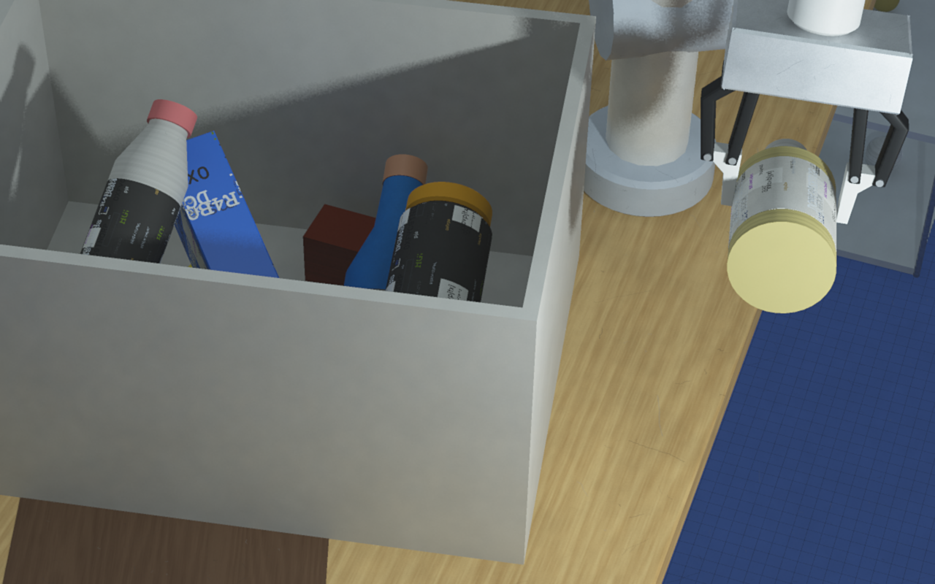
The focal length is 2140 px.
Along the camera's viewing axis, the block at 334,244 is 153 cm out.
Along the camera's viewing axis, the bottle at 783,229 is 124 cm out.
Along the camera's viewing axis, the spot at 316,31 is 148 cm out.
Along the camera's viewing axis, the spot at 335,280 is 155 cm out.
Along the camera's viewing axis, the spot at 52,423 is 136 cm out.
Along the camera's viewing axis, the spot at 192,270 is 126 cm out.
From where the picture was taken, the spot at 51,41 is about 152 cm away.
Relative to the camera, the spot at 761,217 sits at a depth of 124 cm.
